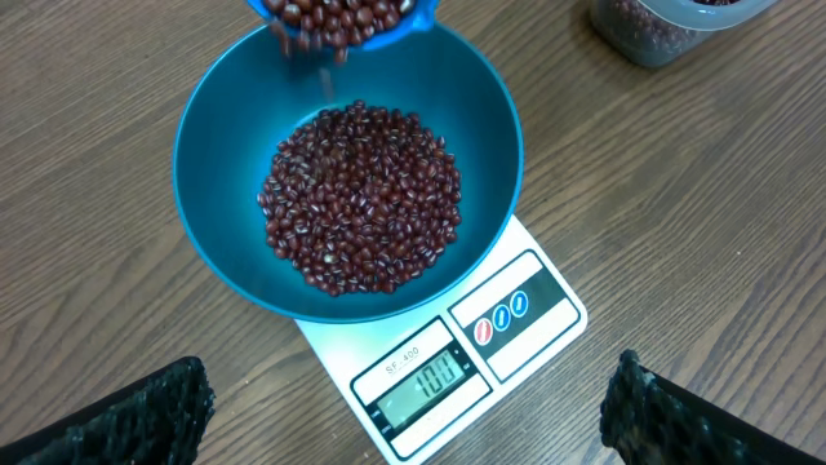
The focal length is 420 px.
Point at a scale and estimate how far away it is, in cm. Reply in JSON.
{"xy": [422, 366], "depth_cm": 25.3}
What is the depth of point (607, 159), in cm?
31.4
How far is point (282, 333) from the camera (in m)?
0.276
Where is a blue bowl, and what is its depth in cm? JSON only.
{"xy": [429, 76], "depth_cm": 25.1}
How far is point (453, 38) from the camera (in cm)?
21.9
